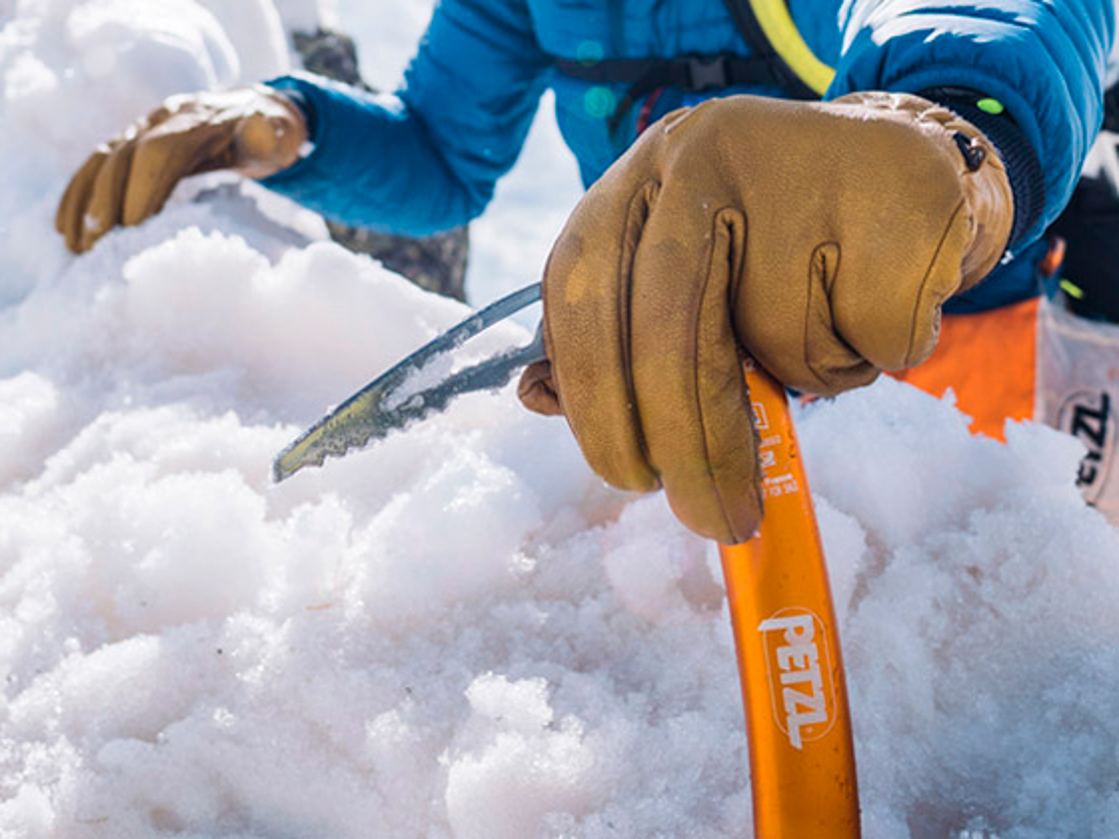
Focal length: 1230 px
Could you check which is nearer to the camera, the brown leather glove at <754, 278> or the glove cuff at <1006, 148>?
That would be the brown leather glove.
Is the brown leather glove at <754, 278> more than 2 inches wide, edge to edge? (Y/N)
Y
